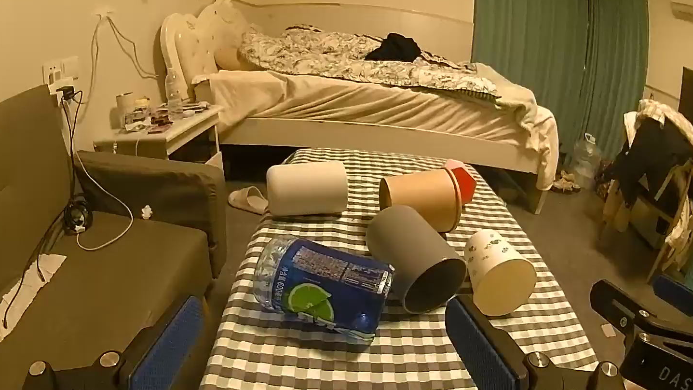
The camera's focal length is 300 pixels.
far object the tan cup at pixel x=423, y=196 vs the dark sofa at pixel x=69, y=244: dark sofa
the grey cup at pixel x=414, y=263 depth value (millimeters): 242
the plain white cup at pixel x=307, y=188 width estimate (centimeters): 6.8
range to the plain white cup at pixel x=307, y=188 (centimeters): 37.1
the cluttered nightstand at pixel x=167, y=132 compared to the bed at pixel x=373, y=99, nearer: cluttered nightstand
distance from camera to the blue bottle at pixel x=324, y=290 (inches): 8.6
